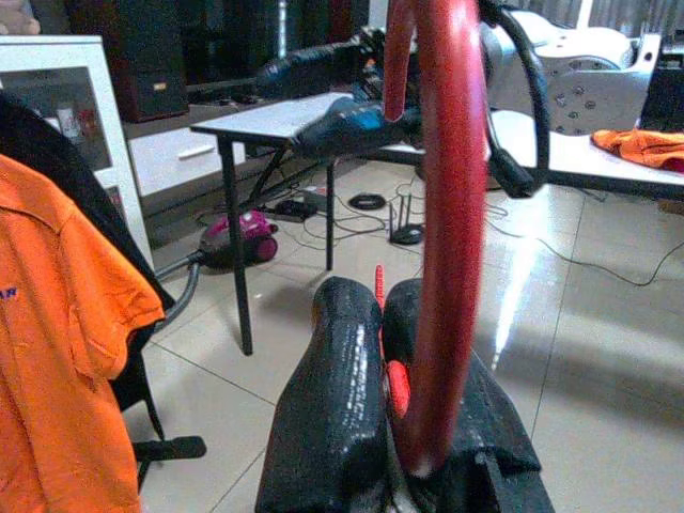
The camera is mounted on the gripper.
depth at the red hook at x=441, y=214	5.0 cm
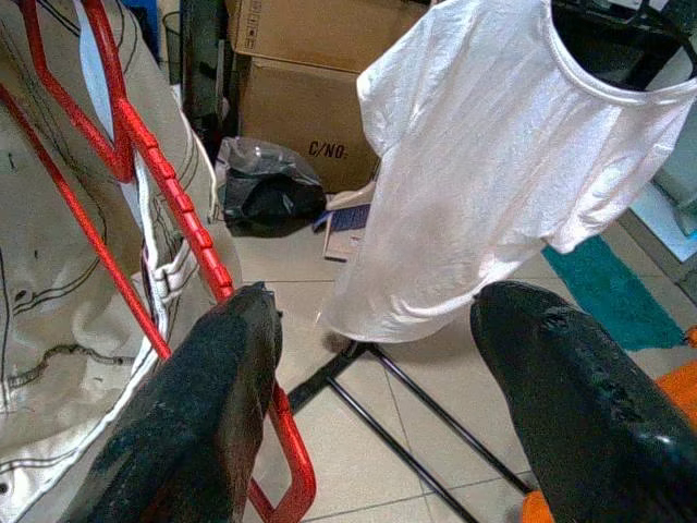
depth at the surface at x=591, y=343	6.9 cm
